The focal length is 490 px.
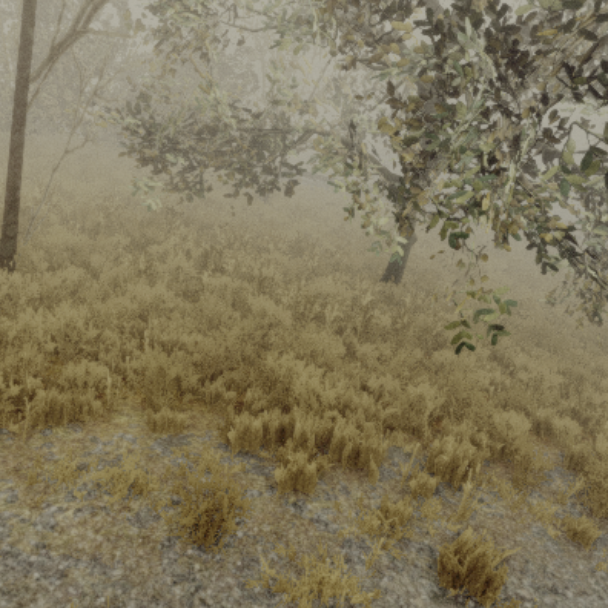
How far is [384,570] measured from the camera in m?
3.70

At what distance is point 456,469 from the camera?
16.2 ft

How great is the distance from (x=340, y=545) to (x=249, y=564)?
78 centimetres

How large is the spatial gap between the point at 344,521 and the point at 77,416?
104 inches

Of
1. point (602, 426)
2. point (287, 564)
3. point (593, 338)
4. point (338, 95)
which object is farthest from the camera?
point (338, 95)

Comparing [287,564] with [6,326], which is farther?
[6,326]

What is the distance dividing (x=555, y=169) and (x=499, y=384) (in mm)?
3885

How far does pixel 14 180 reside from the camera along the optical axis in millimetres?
6232

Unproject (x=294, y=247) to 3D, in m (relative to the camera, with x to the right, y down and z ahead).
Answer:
(-0.26, -1.32, 11.95)

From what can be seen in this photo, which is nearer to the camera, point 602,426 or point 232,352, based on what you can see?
point 232,352

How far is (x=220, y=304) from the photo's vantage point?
760cm

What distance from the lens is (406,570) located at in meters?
3.76

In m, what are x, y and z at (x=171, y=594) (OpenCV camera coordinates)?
(-0.86, 1.88, 3.05)

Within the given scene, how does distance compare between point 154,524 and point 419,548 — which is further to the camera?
point 419,548

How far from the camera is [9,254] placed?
21.4ft

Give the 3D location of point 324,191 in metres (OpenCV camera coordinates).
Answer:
(1.02, -5.62, 25.19)

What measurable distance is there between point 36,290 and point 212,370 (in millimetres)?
2295

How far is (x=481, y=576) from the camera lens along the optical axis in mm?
3673

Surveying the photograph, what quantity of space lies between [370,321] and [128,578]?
5.36 metres

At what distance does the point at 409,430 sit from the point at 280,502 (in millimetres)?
2329

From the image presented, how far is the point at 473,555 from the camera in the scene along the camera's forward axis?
3656mm

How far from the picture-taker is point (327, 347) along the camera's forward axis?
665 cm

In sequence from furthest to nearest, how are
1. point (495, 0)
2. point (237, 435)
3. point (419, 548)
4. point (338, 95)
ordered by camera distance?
1. point (338, 95)
2. point (495, 0)
3. point (237, 435)
4. point (419, 548)
